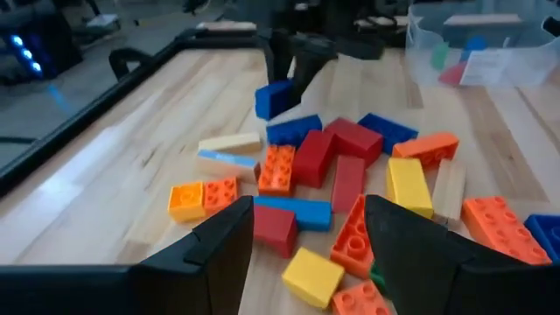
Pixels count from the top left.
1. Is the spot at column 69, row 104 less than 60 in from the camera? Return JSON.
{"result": false}
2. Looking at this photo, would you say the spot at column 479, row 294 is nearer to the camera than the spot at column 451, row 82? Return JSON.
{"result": true}
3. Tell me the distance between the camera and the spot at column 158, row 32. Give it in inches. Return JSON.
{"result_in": 139.1}
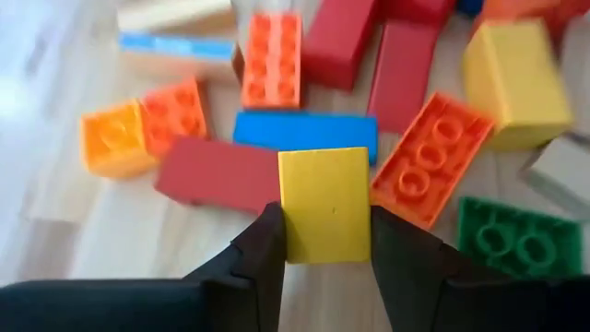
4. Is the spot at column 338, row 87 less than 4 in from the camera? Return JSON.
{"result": false}
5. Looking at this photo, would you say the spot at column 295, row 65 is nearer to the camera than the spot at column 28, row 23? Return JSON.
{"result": true}
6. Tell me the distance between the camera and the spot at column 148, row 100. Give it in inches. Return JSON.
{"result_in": 6.4}
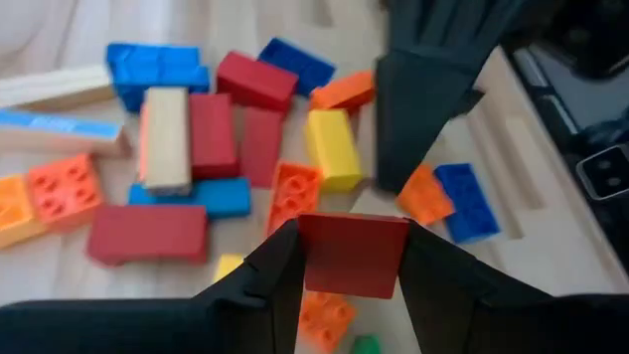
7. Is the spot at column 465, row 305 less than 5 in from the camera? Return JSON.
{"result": true}
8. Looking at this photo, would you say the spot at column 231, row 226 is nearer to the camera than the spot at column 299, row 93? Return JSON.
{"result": true}
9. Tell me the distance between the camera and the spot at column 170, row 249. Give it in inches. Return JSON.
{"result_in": 7.1}
